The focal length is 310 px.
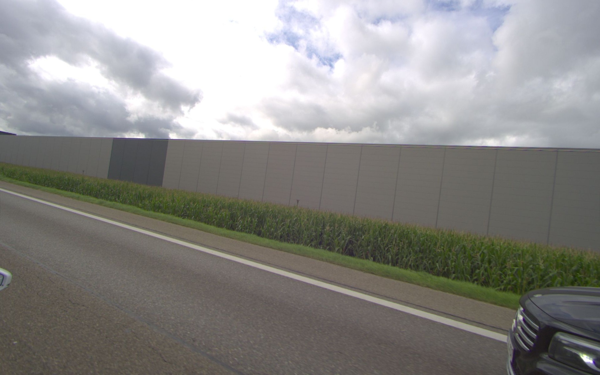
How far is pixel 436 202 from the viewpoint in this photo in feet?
170

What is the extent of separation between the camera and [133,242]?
23.0 ft

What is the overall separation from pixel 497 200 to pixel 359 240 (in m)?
43.4

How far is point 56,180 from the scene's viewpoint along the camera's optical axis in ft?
104

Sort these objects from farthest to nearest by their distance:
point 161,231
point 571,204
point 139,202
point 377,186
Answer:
point 377,186 > point 571,204 > point 139,202 > point 161,231

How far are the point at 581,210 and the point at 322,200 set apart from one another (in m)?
39.9

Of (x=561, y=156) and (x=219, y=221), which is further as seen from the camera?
(x=561, y=156)

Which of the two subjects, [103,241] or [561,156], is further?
[561,156]

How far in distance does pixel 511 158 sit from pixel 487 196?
6.34m

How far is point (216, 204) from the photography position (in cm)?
1952

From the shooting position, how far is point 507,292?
1025cm

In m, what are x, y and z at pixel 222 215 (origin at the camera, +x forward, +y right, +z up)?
(17.89, -4.61, -1.09)

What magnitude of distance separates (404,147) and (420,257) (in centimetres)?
4621

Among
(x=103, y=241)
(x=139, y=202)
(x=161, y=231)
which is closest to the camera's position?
(x=103, y=241)

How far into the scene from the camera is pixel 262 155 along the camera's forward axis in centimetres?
7173

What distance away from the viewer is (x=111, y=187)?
1081 inches

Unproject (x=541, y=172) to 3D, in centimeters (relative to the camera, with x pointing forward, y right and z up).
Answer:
(4506, 3505, 336)

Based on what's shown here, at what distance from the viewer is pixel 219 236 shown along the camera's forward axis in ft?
32.1

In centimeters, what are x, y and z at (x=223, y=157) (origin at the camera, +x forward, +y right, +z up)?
(7809, -1973, 944)

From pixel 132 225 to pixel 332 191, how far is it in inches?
2106

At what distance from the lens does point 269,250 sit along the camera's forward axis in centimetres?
866

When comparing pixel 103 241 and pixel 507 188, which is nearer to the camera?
pixel 103 241

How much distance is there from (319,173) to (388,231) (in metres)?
50.0
